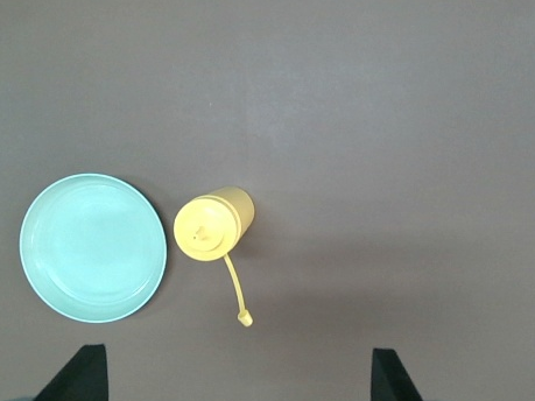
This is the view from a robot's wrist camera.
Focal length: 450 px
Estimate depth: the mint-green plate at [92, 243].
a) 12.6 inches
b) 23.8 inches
b

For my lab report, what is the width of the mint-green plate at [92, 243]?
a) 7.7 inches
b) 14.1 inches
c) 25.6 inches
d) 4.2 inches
a

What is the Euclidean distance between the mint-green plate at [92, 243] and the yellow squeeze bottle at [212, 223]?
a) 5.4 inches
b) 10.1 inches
b

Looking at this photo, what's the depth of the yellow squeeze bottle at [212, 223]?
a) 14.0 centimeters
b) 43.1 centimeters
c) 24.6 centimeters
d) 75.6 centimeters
b

